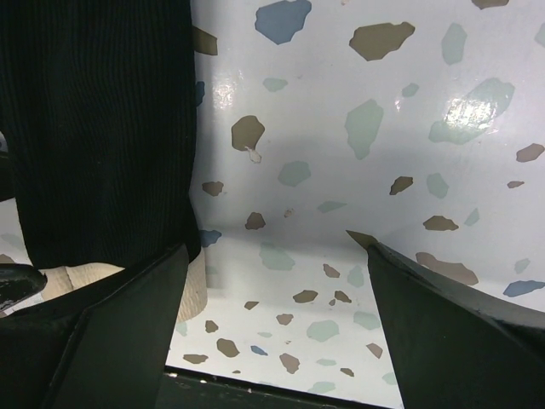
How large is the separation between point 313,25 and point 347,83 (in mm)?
22

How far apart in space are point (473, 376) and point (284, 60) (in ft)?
0.344

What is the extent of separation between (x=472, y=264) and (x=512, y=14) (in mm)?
96

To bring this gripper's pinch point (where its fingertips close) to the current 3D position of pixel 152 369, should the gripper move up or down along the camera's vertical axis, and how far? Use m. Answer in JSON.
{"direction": "down", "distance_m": 0.035}

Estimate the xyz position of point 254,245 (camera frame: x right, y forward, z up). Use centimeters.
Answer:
(-1.2, 16.3, -1.7)

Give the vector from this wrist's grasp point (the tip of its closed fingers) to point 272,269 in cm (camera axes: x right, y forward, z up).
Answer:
(-0.2, 2.0, -1.2)

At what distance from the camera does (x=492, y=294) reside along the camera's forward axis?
153 millimetres

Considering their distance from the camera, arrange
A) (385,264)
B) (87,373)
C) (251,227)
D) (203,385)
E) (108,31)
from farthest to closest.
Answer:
1. (203,385)
2. (251,227)
3. (385,264)
4. (108,31)
5. (87,373)

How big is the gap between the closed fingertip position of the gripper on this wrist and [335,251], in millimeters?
28

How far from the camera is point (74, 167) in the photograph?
0.132m

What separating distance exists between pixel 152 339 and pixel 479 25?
0.142m

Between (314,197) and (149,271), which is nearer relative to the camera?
(149,271)

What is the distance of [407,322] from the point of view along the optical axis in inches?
4.20

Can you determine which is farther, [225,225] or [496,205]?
[225,225]

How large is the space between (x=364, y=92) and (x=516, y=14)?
1.85 inches

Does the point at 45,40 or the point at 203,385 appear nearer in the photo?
the point at 45,40

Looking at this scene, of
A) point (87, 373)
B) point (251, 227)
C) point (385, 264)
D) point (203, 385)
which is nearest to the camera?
point (87, 373)

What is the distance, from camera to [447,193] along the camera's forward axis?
0.428 ft

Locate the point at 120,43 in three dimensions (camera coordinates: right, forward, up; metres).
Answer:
(-0.051, 0.106, 0.053)

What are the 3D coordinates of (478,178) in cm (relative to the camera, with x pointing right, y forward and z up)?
(7.5, 12.5, 1.2)

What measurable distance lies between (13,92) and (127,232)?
64mm

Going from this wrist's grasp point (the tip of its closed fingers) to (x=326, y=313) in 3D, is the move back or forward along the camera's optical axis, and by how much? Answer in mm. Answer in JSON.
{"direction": "forward", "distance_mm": 31}

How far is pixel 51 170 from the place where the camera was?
13.2cm

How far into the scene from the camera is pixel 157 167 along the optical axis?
13.0 centimetres

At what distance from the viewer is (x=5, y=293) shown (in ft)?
0.396

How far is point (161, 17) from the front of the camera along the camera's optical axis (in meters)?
0.105

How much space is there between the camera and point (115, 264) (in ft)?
0.489
